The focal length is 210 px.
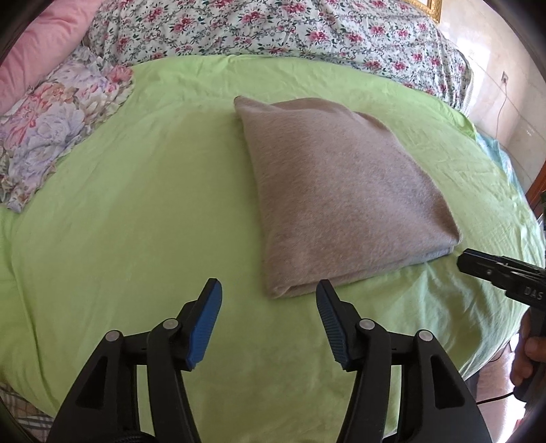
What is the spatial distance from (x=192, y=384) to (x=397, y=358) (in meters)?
0.141

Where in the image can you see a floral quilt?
(307, 30)

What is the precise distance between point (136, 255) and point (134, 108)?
1.361ft

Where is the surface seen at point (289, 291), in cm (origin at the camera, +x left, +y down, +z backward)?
(-1.6, 5.1, -15.9)

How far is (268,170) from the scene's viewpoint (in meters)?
0.195

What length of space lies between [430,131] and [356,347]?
610 millimetres

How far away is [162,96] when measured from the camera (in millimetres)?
390

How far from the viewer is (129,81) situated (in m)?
0.383

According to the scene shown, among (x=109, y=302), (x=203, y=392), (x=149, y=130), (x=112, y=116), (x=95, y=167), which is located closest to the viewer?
(x=203, y=392)

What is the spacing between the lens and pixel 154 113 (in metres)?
0.355

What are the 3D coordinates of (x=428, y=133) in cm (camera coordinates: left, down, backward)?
(-41.2, -24.1, -39.2)

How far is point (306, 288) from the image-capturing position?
16.2 cm

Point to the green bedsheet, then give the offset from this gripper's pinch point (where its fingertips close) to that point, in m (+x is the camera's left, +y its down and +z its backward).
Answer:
(136, 204), offset (0.159, -0.062, -0.087)

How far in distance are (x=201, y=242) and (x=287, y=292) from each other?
9.3 centimetres

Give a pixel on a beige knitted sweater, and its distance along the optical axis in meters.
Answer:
(341, 204), 0.169 meters

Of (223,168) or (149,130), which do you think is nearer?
(223,168)

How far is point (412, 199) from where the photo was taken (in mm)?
185

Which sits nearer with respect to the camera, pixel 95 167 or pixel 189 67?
pixel 95 167

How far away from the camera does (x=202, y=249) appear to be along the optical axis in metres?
0.190

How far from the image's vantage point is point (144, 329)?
0.458ft
